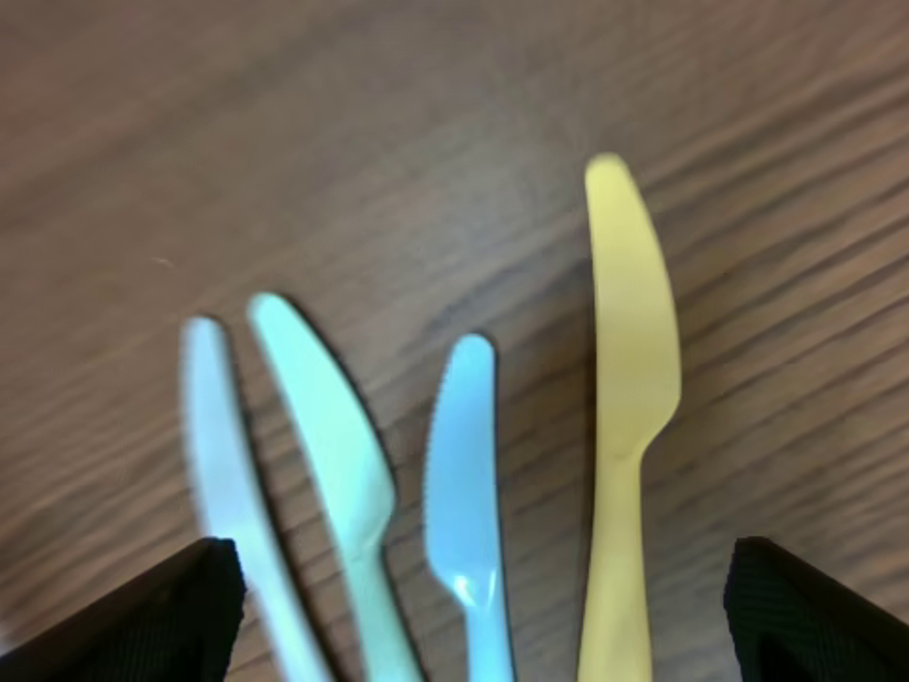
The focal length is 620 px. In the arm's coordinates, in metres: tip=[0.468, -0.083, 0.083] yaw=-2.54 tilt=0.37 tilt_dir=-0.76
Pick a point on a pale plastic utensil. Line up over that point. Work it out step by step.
Pale plastic utensil: at (463, 476)
Spot straight below the gripper: (499, 438)
Gap right in the picture ≈ -0.011 m
Gap up in the picture ≈ -0.012 m
Picture right, in the arm's axes = (cos(yaw), sin(yaw)) = (cos(-2.54), sin(-2.54)) = (-0.824, -0.566)
Picture up, in the arm's axes = (-sin(yaw), cos(yaw)) = (0.566, -0.824)
Move = gap right × picture right + gap up × picture up = -0.011 × (-0.824, -0.566) + (-0.012) × (0.566, -0.824) = (0.002, 0.016) m
Target = tip + move = (0.468, -0.083) + (0.002, 0.016) = (0.470, -0.067) m
Distance to move = √(0.002² + 0.016²) = 0.016 m
Lined up to begin with (within 0.02 m)? 0.016 < 0.02, so yes
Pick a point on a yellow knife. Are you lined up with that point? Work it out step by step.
Yellow knife: at (639, 377)
Spot straight below the gripper: (499, 438)
Gap right in the picture ≈ 0.039 m
Gap up in the picture ≈ 0.018 m
Picture right, in the arm's axes = (cos(yaw), sin(yaw)) = (cos(-2.54), sin(-2.54)) = (-0.824, -0.566)
Picture up, in the arm's axes = (-sin(yaw), cos(yaw)) = (0.566, -0.824)
Move = gap right × picture right + gap up × picture up = 0.039 × (-0.824, -0.566) + 0.018 × (0.566, -0.824) = (-0.022, -0.037) m
Target = tip + move = (0.468, -0.083) + (-0.022, -0.037) = (0.446, -0.120) m
Distance to move = √((-0.022)² + (-0.037)²) = 0.043 m
Lined up (within 0.02 m)? 0.043 ≥ 0.02, so no
